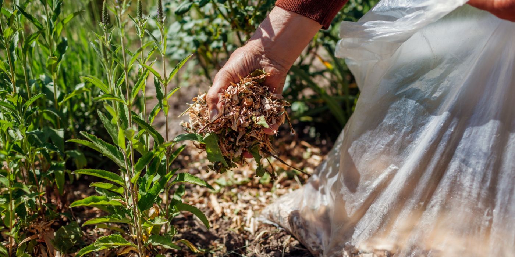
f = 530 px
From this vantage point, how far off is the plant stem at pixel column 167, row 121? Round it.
about 69 cm
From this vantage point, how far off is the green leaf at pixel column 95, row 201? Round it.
about 67 cm
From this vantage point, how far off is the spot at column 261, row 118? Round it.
about 71 cm
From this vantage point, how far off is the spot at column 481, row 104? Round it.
about 70 cm
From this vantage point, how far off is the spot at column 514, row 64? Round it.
about 69 cm
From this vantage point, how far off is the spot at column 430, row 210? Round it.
about 72 cm
